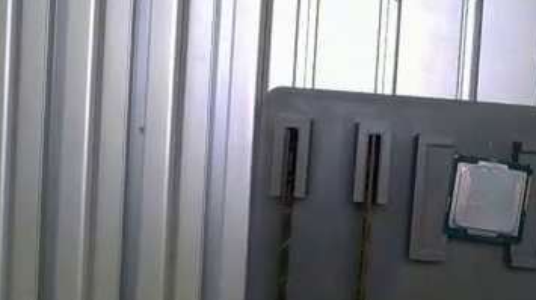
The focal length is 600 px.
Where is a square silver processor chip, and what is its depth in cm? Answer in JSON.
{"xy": [486, 204], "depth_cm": 26.7}
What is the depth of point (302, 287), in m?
0.28
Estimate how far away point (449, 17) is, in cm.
28.2
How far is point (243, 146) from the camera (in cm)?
28.4
